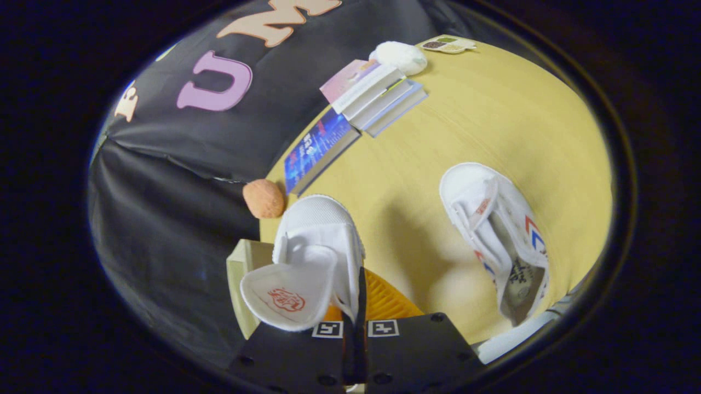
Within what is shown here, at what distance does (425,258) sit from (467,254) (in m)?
0.06

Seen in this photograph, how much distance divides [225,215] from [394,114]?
34.05 inches

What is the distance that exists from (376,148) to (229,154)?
2.383 feet

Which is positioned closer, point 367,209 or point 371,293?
point 371,293

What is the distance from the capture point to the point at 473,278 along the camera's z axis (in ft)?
0.60

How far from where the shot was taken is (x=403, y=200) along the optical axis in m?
0.29

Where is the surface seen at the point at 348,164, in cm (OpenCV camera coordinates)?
(-1.6, -10.2, 39.6)

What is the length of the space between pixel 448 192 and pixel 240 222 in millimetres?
900

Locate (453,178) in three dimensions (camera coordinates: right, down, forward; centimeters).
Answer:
(12.4, -3.7, 20.1)

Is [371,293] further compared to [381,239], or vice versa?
[381,239]

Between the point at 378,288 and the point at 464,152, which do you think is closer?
the point at 378,288

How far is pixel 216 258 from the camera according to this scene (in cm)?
58.5

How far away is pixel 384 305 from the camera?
0.09 meters

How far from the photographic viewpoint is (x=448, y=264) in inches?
8.43

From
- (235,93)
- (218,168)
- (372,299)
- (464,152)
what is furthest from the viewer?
(218,168)

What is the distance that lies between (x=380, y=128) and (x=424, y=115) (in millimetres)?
100

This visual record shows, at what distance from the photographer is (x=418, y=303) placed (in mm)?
221

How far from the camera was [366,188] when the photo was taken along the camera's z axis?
1.128ft

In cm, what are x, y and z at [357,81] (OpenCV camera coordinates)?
(0.5, -30.8, 30.8)

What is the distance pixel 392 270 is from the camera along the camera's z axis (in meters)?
0.27

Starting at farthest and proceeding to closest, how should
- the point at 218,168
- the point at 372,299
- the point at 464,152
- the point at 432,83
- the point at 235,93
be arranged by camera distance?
the point at 218,168 → the point at 235,93 → the point at 432,83 → the point at 464,152 → the point at 372,299

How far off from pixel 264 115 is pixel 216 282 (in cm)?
84.3

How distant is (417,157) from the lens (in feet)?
0.94
